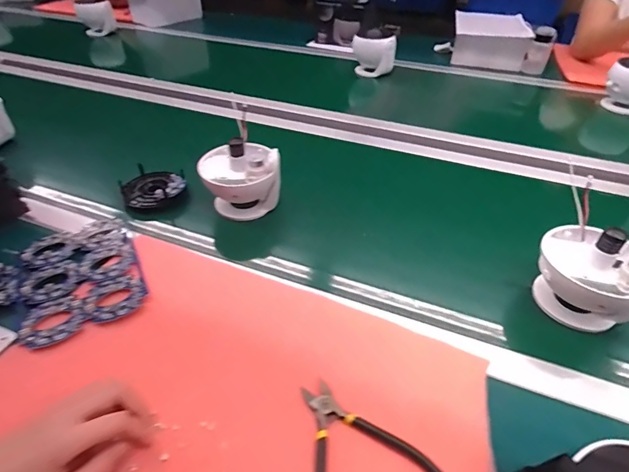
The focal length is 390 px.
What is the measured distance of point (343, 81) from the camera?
1.44m

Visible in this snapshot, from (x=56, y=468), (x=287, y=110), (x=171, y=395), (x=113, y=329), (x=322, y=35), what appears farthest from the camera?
(x=322, y=35)

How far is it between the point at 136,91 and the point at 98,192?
36.1 cm

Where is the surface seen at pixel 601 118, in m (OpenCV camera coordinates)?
(0.720, -0.295, 0.973)

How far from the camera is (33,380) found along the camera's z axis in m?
0.38

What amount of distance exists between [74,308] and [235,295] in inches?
7.15

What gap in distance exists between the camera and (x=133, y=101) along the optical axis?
0.94 meters

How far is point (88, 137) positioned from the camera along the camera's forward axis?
1018 mm

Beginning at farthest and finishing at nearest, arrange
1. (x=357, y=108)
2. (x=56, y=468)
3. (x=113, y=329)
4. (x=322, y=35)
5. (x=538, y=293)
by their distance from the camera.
(x=322, y=35)
(x=357, y=108)
(x=538, y=293)
(x=113, y=329)
(x=56, y=468)

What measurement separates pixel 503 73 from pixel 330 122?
2.017ft

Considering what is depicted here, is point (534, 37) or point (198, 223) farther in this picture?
point (534, 37)

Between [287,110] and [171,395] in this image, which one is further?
[287,110]

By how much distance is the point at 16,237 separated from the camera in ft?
1.82

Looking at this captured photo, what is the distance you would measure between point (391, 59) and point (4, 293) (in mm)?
1014

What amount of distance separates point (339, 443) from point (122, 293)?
0.983ft

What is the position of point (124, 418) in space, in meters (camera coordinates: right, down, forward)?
(-0.156, 0.150, 0.320)

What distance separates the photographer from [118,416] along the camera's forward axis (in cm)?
31.7

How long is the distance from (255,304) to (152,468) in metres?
0.18

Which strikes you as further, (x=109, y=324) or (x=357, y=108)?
(x=357, y=108)

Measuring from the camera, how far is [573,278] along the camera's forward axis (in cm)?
42.7

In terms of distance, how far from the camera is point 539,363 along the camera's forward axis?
424 mm

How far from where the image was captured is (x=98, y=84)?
103.7 centimetres

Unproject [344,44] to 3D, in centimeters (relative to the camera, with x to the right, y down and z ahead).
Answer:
(10.1, -63.7, 129.2)
